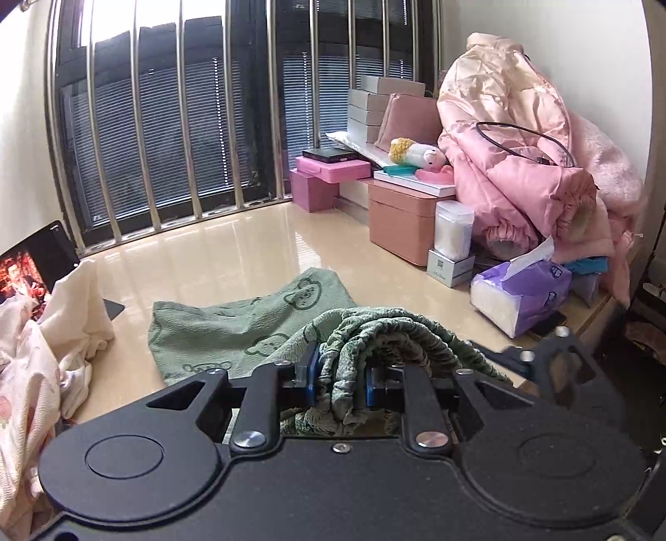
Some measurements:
* **deeper object, point (130, 354) vs point (436, 149):** point (436, 149)
* **which farther point (303, 239) vs the tissue pack:** point (303, 239)
* **point (356, 98) z-depth (inches):** 30.5
